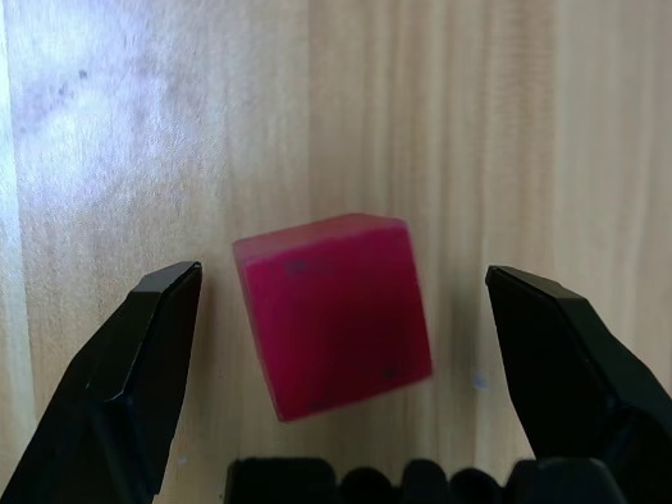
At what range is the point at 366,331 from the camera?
11.6 centimetres

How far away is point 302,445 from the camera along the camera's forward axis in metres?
0.153

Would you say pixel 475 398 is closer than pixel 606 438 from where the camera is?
No

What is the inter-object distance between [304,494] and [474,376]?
0.117 metres

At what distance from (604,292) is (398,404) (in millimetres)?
79

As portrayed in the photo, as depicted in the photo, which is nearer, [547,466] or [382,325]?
[547,466]

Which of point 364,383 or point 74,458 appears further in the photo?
point 364,383

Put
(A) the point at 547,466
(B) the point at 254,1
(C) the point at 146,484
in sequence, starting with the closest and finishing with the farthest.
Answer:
1. (A) the point at 547,466
2. (C) the point at 146,484
3. (B) the point at 254,1

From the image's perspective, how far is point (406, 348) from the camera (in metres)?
0.119

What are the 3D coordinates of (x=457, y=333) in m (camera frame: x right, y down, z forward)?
(0.038, 0.026, 0.163)

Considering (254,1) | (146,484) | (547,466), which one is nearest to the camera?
(547,466)

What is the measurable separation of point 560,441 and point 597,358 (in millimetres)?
20

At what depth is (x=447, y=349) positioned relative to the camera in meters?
0.162

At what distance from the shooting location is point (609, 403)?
84mm

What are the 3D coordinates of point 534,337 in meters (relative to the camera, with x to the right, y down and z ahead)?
(0.042, 0.018, 0.111)

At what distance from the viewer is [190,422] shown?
144 mm

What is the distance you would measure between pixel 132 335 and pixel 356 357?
1.97 inches

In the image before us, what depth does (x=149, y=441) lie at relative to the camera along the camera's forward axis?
87 millimetres

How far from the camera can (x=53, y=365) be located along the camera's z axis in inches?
5.26

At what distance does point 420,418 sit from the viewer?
16.2 centimetres

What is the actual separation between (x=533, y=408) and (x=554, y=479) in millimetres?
51

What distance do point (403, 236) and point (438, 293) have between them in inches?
1.94

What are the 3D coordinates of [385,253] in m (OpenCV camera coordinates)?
(0.011, 0.000, 0.116)
